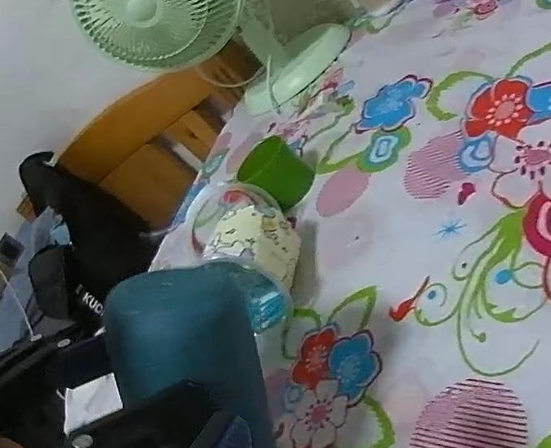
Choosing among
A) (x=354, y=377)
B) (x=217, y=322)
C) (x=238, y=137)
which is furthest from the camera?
(x=238, y=137)

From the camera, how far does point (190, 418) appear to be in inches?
6.45

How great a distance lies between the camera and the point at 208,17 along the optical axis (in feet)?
1.756

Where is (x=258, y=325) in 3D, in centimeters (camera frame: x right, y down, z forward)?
(-1.3, 7.0, 34.9)

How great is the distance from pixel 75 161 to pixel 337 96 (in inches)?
31.37

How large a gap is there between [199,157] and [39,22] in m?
0.446

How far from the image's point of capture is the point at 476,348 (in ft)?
0.711

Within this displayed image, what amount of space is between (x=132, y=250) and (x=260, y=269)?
0.902 metres

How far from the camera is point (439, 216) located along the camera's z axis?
29.2cm

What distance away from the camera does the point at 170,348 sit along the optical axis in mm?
170

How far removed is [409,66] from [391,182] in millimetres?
167

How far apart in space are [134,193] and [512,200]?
1008 millimetres

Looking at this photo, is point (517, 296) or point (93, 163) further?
point (93, 163)

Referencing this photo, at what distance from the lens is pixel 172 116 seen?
0.915 meters

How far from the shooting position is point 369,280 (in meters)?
0.302

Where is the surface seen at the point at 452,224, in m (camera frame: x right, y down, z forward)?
(0.102, -0.001, 0.280)

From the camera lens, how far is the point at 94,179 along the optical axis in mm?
1147

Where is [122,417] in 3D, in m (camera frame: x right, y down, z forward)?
(-0.053, 0.060, 0.152)

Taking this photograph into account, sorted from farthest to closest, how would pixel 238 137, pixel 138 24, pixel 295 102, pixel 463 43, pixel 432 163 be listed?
pixel 238 137
pixel 295 102
pixel 138 24
pixel 463 43
pixel 432 163

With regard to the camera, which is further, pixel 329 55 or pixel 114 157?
pixel 114 157

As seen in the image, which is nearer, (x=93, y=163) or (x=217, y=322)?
(x=217, y=322)

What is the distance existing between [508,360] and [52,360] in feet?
0.681

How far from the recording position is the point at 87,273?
1067 millimetres
